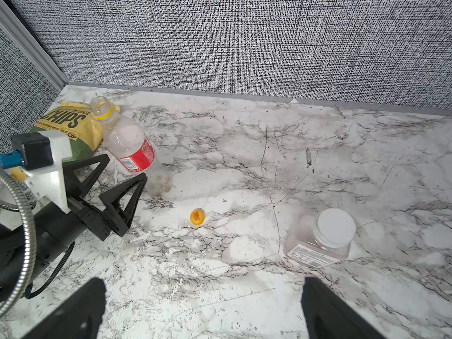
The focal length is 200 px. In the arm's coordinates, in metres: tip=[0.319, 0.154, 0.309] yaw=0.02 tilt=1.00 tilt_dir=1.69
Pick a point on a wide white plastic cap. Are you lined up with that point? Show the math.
Wide white plastic cap: pixel (335, 227)
Spot straight below the gripper: (234, 301)
Error right in the image ≈ 0.124 m
Error up in the image ≈ 0.068 m
Image right, in the arm's axes = (cos(yaw), sin(yaw)) = (cos(0.02), sin(0.02)) = (1.000, 0.020)
Image up, in the arm's axes = (-sin(yaw), cos(yaw)) = (-0.020, 1.000)
Move = error right × image right + error up × image up = 0.124 × (1.000, 0.020) + 0.068 × (-0.020, 1.000) = (0.123, 0.070) m
New position = tip + move = (0.319, 0.154) + (0.123, 0.070) = (0.442, 0.224) m
Distance to move = √(0.123² + 0.070²) = 0.142 m
Lined up (within 0.02 m)? 0.142 ≥ 0.02, so no
